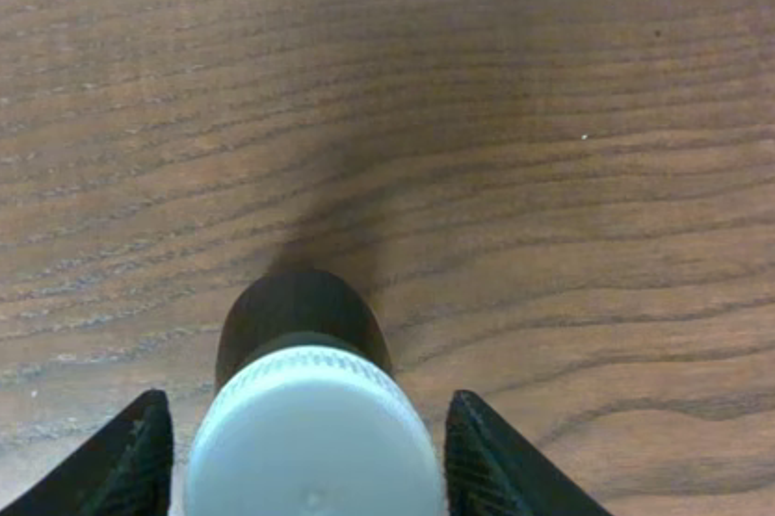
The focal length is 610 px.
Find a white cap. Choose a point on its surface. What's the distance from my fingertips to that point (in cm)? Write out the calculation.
Where the fingertips would meet: pixel (307, 439), depth ~ 9.5 cm
White cap: pixel (311, 474), depth ~ 6.6 cm
Ahead = object depth - fingertip depth = 6.6 - 9.5 = -2.9 cm
Right of the fingertips ~ 0.0 cm
Down from the fingertips ~ -0.7 cm
Straight-line distance = sqrt(ahead**2 + right**2 + down**2) = sqrt((-2.9)**2 + 0.0**2 + (-0.7)**2) = 3.0 cm
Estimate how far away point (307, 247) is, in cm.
18.2
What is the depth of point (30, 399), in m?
0.18
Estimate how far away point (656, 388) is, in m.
0.18
